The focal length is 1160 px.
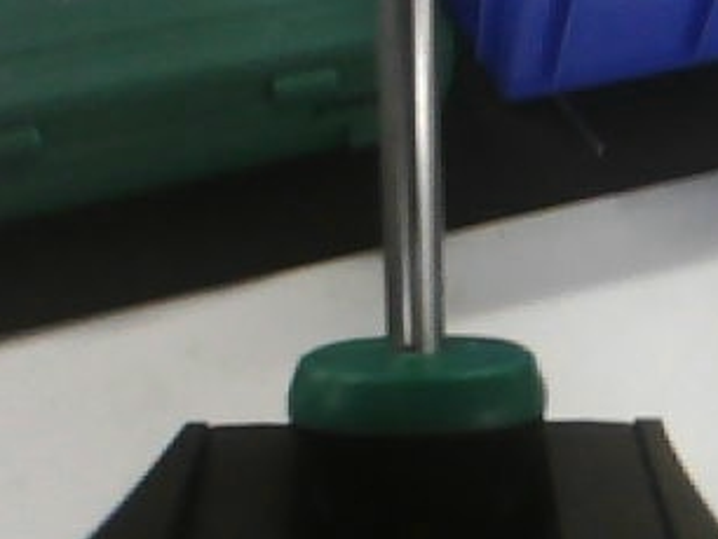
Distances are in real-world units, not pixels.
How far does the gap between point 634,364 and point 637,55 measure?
0.657 feet

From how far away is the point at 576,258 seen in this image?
671 millimetres

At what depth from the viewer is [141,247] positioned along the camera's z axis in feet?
2.074

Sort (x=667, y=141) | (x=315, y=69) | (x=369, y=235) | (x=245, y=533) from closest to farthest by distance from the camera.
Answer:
(x=245, y=533) → (x=315, y=69) → (x=369, y=235) → (x=667, y=141)

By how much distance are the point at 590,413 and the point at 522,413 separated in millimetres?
515

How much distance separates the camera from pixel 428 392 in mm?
99

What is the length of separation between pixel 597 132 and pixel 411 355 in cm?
62.1

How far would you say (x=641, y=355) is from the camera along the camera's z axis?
2.058 feet

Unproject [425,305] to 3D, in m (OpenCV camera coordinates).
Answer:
(0.007, 0.004, 0.129)

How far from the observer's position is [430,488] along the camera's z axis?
10.0cm

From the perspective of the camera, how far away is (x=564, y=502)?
94 mm

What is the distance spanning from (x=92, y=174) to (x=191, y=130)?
0.055 meters

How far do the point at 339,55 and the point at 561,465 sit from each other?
533 mm

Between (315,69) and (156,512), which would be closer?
(156,512)

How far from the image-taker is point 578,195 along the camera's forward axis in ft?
2.298

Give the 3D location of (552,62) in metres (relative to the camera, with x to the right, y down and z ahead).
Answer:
(0.115, -0.124, 0.681)

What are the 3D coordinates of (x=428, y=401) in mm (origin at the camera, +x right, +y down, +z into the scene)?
(6, 11, 99)

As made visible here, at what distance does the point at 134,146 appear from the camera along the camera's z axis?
60.6cm

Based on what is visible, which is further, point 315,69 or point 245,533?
point 315,69

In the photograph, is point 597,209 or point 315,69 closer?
point 315,69

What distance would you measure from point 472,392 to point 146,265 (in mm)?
548

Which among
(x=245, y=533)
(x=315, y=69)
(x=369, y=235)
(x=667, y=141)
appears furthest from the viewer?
(x=667, y=141)

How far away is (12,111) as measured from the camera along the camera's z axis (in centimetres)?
57.0
